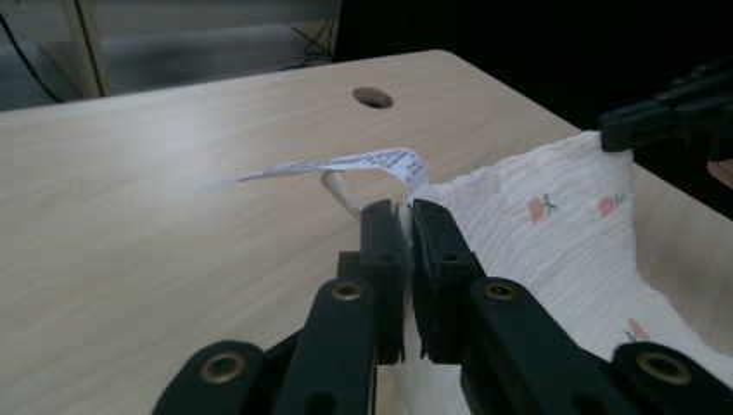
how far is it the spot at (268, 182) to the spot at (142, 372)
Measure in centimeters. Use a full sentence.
Taking depth into account, the spot at (268, 182) and the spot at (142, 372) are 15.8cm apart.

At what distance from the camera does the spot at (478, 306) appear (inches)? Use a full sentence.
The spot at (478, 306) has a depth from the camera of 2.6in.

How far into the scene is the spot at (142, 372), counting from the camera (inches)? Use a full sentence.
Seen from the camera, the spot at (142, 372) lies at a depth of 7.2in.

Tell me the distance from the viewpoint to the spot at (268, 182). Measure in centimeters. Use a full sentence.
From where the picture was taken, the spot at (268, 182) is about 30.0cm away.

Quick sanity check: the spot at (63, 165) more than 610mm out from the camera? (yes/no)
No.

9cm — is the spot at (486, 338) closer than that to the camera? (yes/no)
Yes.

